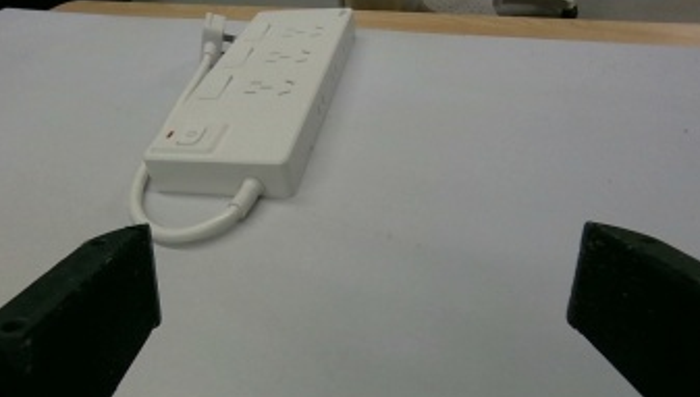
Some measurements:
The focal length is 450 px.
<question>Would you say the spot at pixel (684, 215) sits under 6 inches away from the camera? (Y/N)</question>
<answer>N</answer>
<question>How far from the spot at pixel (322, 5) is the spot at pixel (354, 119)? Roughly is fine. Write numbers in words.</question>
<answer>fifty-five inches</answer>
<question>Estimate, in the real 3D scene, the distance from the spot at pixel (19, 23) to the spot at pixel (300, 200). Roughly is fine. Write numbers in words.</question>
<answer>twenty-one inches</answer>
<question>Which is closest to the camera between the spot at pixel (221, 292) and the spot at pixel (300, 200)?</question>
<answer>the spot at pixel (221, 292)</answer>
